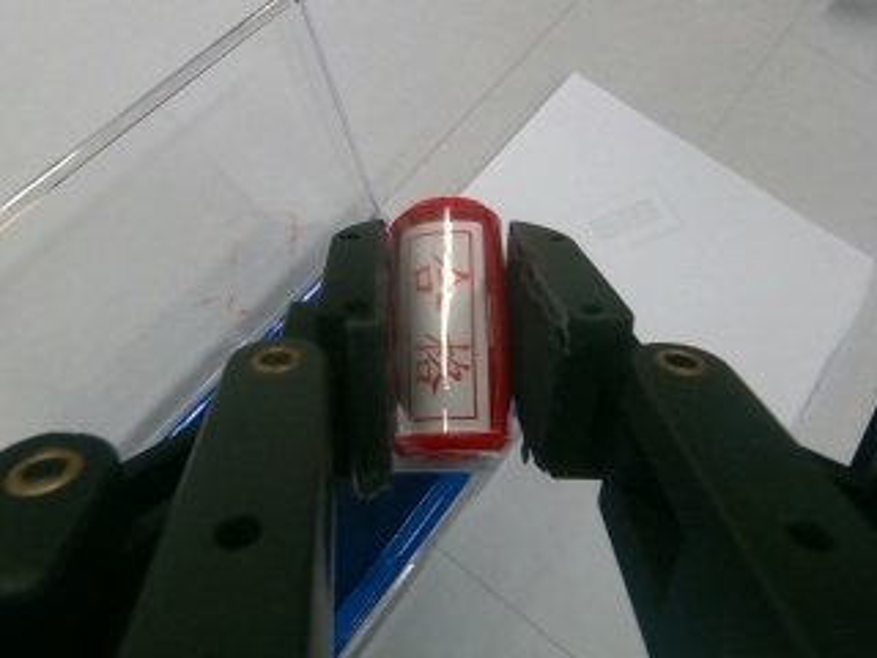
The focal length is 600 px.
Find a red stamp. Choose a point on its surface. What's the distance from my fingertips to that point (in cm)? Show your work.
Where the fingertips would meet: at (432, 303), depth ≈ 10.8 cm
Red stamp: at (450, 330), depth ≈ 10.4 cm
Forward = object depth - fingertip depth = 10.4 - 10.8 = -0.4 cm
Right of the fingertips ≈ 0.3 cm
Down from the fingertips ≈ 0.5 cm
Straight-line distance = √(forward² + right² + down²) = √((-0.4)² + 0.3² + 0.5²) = 0.7 cm
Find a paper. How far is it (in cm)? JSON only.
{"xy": [672, 234], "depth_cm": 24.4}
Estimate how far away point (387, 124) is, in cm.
25.7
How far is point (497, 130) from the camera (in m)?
0.260
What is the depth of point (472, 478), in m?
0.202
